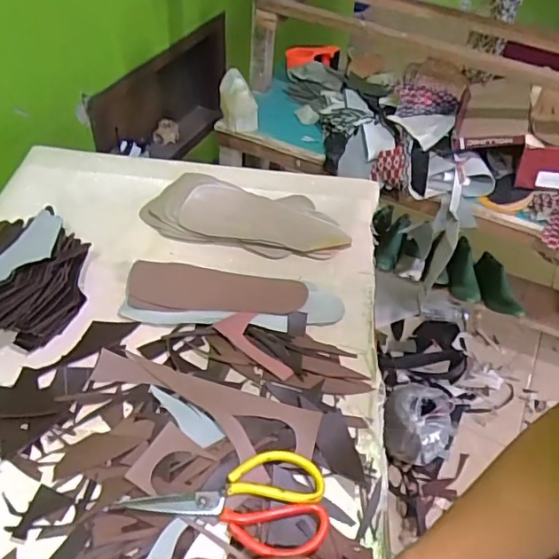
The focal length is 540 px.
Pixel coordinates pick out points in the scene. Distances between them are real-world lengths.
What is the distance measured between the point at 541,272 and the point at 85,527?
1.363 meters

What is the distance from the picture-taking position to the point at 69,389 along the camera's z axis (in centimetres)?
64.0

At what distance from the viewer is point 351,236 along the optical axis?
0.845 m

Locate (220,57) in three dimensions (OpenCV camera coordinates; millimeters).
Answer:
(-191, -721, 1746)

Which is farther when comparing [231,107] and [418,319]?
[418,319]

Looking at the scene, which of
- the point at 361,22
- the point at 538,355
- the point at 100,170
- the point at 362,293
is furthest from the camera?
the point at 538,355

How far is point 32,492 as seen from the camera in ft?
1.833

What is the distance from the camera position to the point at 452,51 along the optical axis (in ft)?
3.391

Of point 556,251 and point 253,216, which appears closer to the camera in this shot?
point 253,216

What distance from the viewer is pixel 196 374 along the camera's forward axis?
66.7cm

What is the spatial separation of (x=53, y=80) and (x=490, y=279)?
142.9cm

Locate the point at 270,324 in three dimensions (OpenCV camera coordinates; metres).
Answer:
(-0.013, 0.061, 0.728)

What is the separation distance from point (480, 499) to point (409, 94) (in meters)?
0.991

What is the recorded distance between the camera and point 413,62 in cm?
133.1

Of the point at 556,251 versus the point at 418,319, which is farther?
the point at 418,319

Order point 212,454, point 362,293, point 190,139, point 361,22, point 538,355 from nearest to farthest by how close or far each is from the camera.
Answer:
point 212,454
point 362,293
point 361,22
point 538,355
point 190,139

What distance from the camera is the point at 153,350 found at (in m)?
0.687

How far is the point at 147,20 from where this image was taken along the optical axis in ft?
5.125

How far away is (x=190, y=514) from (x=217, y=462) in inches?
2.33

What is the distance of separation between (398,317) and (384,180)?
64.7 centimetres

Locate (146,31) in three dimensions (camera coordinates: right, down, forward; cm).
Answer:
(-39.3, -73.6, 159.7)

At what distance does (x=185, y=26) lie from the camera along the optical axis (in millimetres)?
1628

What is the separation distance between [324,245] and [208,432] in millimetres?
348
